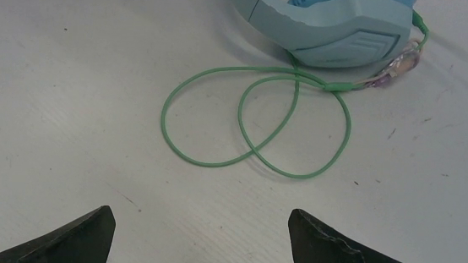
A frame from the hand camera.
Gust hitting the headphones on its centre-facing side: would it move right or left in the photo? Right
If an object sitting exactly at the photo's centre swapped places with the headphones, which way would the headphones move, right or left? Left
